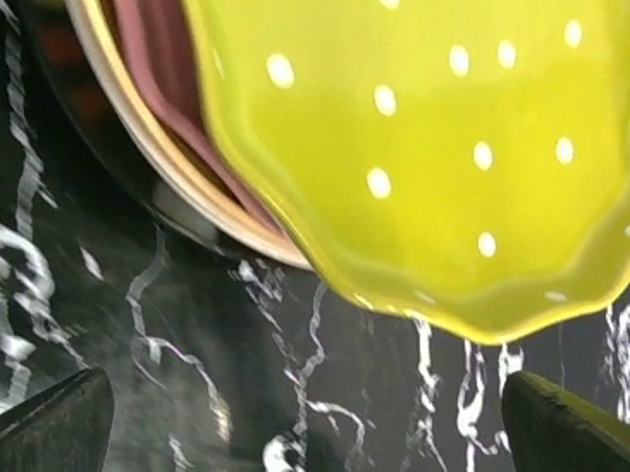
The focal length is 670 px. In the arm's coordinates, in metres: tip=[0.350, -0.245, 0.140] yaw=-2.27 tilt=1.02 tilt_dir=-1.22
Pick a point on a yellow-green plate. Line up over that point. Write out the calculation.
Yellow-green plate: pixel (448, 69)
Going straight down, the gripper lands at: (94, 340)
Gap right in the image ≈ 0.074 m
Gap up in the image ≈ 0.091 m
Image right, in the arm's axes = (cos(yaw), sin(yaw)) = (cos(-2.27), sin(-2.27)) = (-0.644, -0.765)
Image up, in the arm's axes = (-sin(yaw), cos(yaw)) = (0.765, -0.644)
Move = gap right * image right + gap up * image up = 0.074 * (-0.644, -0.765) + 0.091 * (0.765, -0.644) = (0.022, -0.115) m
Target = tip + move = (0.350, -0.245) + (0.022, -0.115) = (0.372, -0.360) m
Length of the move = sqrt(0.022^2 + (-0.115)^2) = 0.117 m
Lined up already (within 0.02 m)? 0.117 >= 0.02, so no
